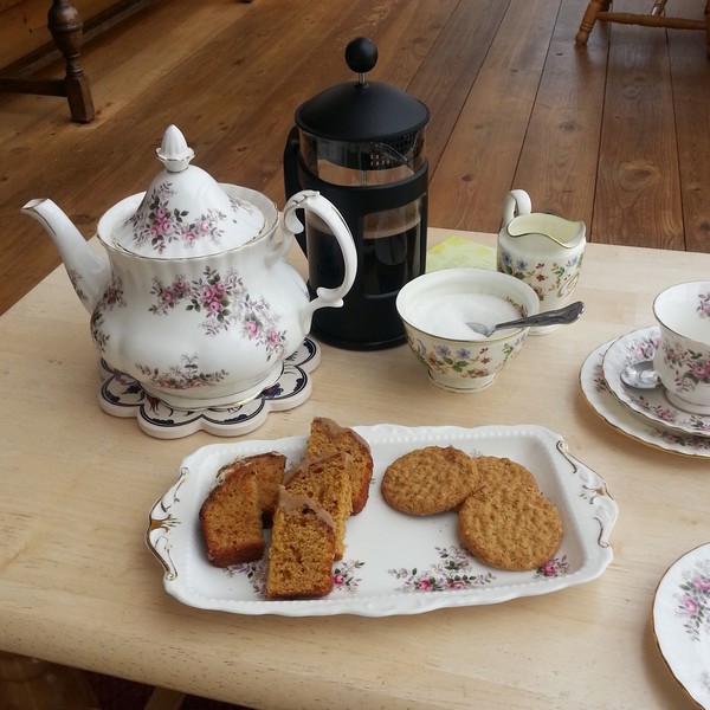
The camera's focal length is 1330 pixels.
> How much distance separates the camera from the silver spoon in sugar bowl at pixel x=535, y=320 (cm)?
96.5 centimeters
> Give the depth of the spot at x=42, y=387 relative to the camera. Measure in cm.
102.0 centimeters
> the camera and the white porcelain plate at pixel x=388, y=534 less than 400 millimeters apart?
no
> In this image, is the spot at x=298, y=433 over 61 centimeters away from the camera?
yes
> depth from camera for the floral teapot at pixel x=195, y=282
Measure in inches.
36.1 inches
